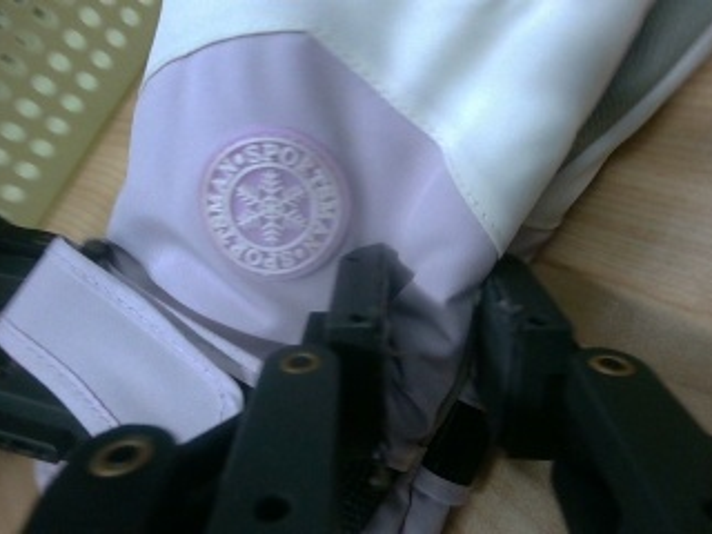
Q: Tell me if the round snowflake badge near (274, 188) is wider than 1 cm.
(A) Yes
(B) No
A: (A)
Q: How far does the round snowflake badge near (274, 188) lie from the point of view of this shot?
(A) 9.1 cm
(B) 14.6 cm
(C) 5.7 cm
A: (A)
